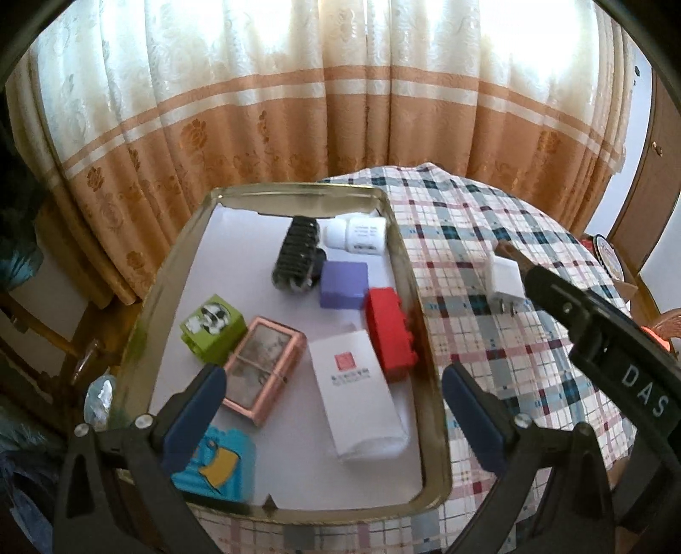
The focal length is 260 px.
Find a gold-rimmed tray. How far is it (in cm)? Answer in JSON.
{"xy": [409, 273], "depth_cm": 18.7}
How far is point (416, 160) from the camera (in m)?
0.507
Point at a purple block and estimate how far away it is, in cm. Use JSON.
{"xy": [343, 284], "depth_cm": 20.7}
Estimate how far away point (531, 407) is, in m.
0.154
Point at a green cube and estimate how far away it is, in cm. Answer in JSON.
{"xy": [213, 330], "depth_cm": 16.0}
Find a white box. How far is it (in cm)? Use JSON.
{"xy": [358, 401], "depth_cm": 13.9}
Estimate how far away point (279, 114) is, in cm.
46.9
